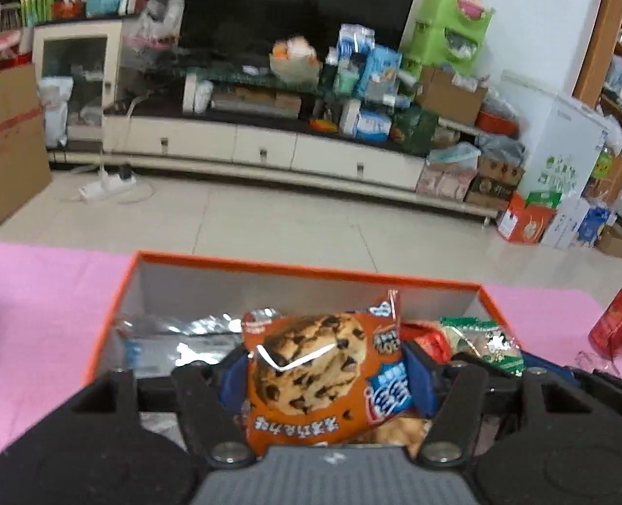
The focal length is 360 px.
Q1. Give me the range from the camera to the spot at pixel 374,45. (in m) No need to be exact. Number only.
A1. 1.4

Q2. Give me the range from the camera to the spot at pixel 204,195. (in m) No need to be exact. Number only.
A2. 1.4

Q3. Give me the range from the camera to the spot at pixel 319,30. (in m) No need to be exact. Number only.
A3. 1.4

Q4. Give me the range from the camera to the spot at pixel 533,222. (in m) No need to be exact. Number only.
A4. 1.6

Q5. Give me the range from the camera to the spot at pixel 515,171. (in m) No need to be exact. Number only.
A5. 1.5

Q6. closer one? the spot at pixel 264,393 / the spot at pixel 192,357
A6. spot at pixel 264,393

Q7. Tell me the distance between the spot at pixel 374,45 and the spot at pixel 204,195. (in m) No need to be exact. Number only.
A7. 1.0

